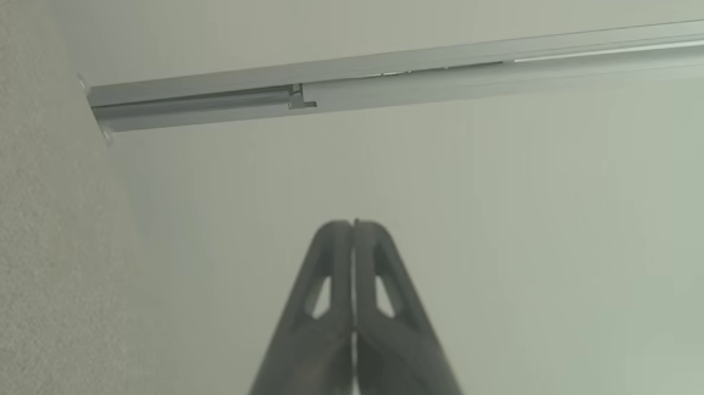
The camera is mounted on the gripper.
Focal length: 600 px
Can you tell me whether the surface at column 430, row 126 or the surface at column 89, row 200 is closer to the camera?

It's the surface at column 89, row 200.

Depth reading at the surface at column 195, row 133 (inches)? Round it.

Its depth is about 30 inches.

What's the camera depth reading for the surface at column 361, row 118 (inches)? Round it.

Close to 31 inches.

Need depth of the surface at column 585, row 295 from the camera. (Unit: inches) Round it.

Close to 41 inches.

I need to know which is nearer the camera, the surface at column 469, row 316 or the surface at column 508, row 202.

That would be the surface at column 508, row 202.

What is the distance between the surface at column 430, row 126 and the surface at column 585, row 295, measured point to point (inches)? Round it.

It's about 19 inches.

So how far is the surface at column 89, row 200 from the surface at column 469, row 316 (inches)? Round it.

I'd say 32 inches.

